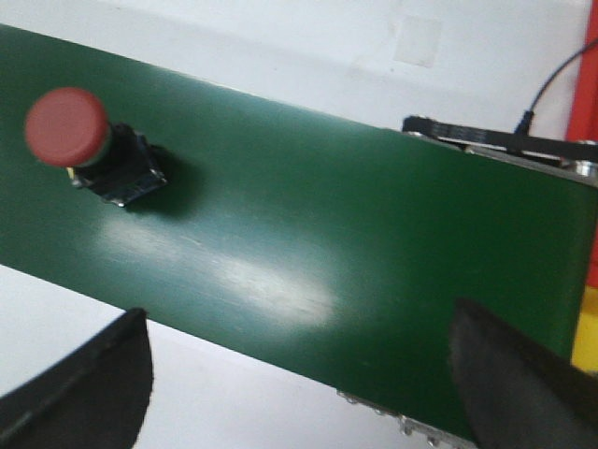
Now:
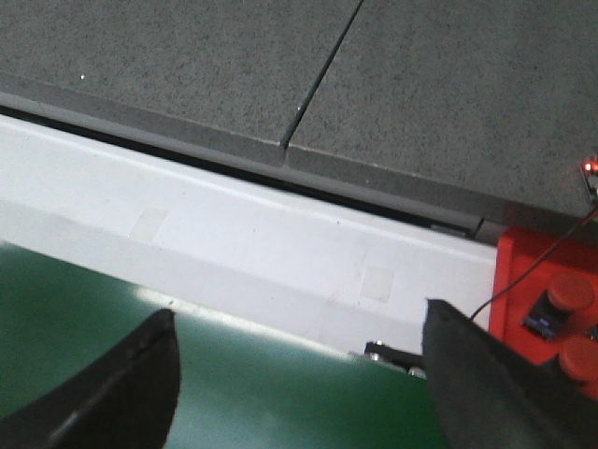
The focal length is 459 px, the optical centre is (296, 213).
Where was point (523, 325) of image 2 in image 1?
out of view
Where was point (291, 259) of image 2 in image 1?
[299, 15]
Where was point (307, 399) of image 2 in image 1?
[328, 189]
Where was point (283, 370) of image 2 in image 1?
[294, 155]
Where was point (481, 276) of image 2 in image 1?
[564, 21]
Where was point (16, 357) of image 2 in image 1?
out of view
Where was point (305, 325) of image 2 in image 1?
[320, 103]
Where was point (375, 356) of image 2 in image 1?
[416, 135]
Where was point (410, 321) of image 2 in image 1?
[460, 90]
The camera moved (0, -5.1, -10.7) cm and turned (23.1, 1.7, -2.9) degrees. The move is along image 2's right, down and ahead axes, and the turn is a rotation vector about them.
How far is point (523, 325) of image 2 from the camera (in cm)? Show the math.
Match in image 1: out of view, so can't triangulate
Depth by eye ≈ 46.0 cm
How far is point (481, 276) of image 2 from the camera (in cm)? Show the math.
Match in image 1: (564, 21)
Lens distortion: small
Corrected for the turn = (564, 21) rotated by (-23.1, -1.7, 2.9) degrees = (532, 229)
Shift in x = 532 - 481 = 51 px
Pixels from centre = 532 - 296 = 236 px
Depth = (focal length × move right - pixels from centre × move ahead) / shift = (459 × 0 - 236 × (-10.7)) / 51 = (0 - (-2525.2)) / 51 = 2525.2 / 51 = 49.5 cm
